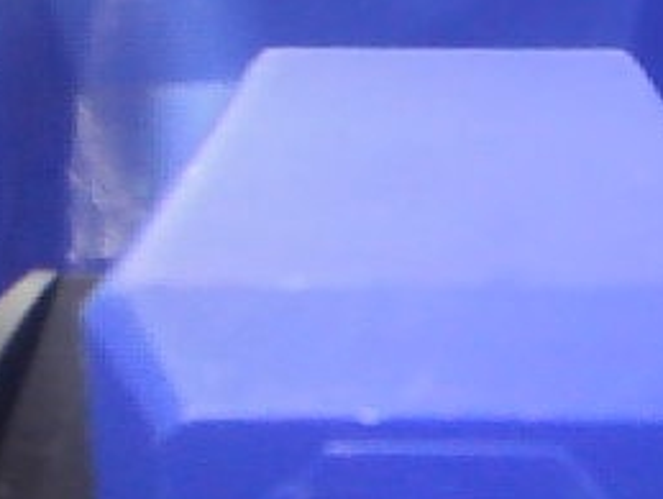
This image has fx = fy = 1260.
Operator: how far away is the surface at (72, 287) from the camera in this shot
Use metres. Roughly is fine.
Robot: 0.12 metres
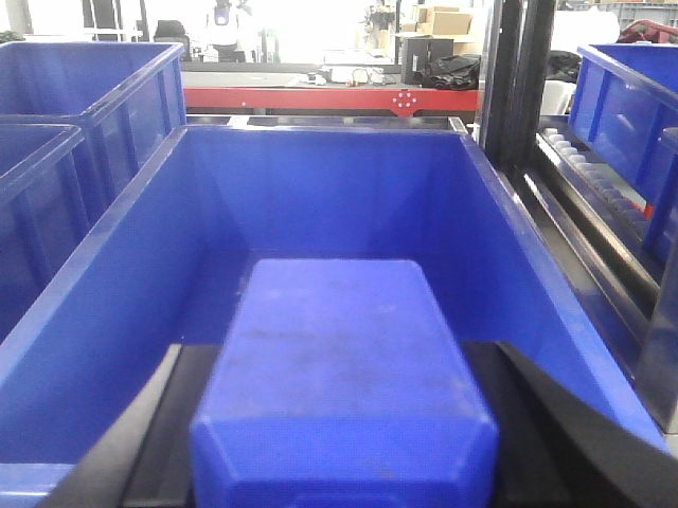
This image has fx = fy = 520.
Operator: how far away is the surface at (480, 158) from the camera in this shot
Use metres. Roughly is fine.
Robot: 0.57 metres
